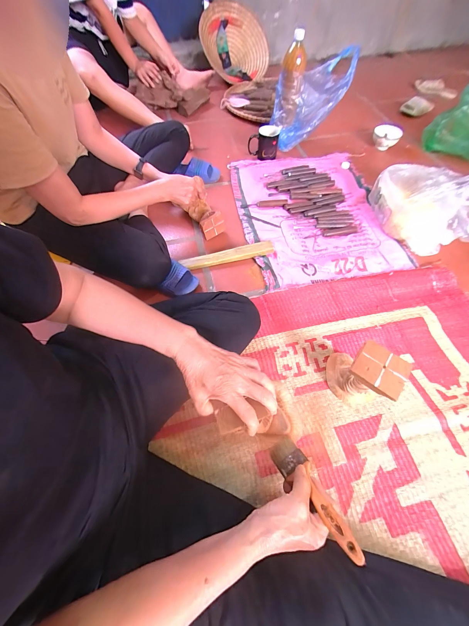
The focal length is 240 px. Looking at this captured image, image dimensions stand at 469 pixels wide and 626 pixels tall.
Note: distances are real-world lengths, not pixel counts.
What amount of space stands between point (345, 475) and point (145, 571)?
0.362 meters

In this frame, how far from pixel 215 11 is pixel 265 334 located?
1.339 metres

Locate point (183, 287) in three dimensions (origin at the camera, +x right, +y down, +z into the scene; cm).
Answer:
(-13.7, -6.8, 64.8)

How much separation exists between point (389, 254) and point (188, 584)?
81.5 centimetres

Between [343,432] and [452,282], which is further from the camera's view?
[452,282]

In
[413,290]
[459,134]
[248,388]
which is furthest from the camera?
[459,134]

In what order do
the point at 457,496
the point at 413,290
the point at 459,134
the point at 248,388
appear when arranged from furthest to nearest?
the point at 459,134, the point at 413,290, the point at 457,496, the point at 248,388

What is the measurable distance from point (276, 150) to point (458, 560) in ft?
3.836

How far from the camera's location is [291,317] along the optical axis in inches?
24.34

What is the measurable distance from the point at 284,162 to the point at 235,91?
59.3cm

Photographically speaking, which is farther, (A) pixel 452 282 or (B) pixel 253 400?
(A) pixel 452 282

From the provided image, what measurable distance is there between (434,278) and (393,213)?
8.46 inches

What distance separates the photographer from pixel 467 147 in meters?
0.853

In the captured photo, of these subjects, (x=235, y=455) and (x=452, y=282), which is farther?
(x=452, y=282)

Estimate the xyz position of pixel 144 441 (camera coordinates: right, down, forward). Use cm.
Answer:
(-15.1, 21.5, 40.3)

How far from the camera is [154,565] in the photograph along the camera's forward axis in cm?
28.0

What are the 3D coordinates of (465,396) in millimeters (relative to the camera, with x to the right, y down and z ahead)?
(498, 180, 519)

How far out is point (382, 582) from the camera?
343 millimetres

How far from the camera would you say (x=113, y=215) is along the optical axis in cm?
61.7

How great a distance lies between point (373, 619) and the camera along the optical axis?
0.310 meters

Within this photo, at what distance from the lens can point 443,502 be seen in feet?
1.428

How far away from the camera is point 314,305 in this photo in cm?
62.6

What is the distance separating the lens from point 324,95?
841 millimetres
